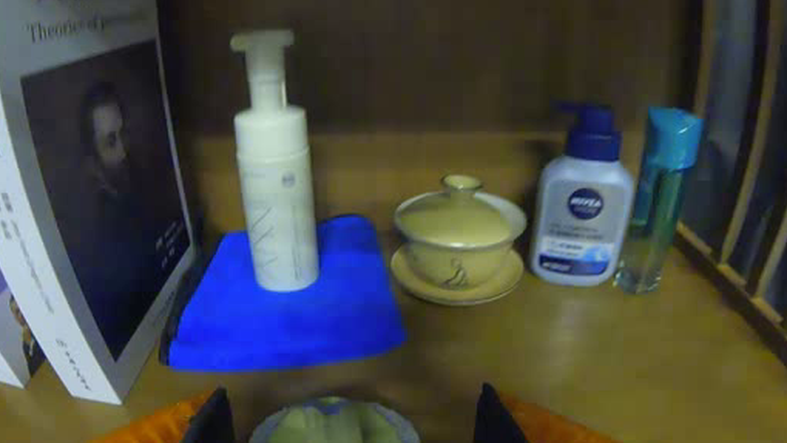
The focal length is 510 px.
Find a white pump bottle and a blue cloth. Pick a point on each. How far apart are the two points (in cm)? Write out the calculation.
White pump bottle: pixel (272, 139), depth ~ 27.4 cm
Blue cloth: pixel (252, 329), depth ~ 26.8 cm
Difference in the image plane ~ 12.1 cm
Depth difference = 27.4 - 26.8 = 0.6 cm
Total distance = sqrt(difference in the image plane**2 + depth difference**2) = sqrt(12.1**2 + 0.6**2) = 12.1 cm
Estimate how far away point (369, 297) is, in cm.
29.4
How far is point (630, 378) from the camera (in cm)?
23.8
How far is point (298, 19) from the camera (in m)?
0.34
